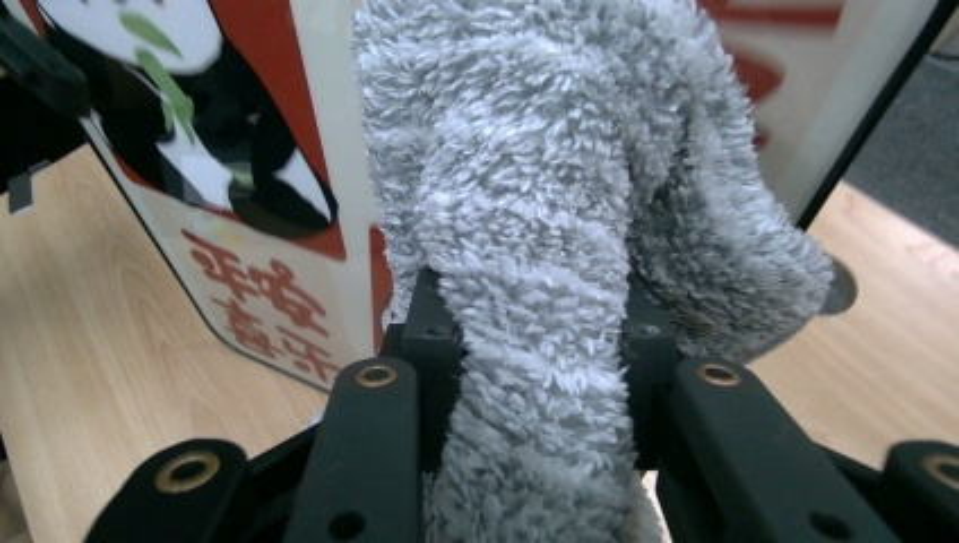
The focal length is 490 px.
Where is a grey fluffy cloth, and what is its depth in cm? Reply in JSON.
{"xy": [562, 123], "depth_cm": 7.5}
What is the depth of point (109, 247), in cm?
42.9
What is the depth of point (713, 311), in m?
0.092
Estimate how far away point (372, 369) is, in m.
0.073
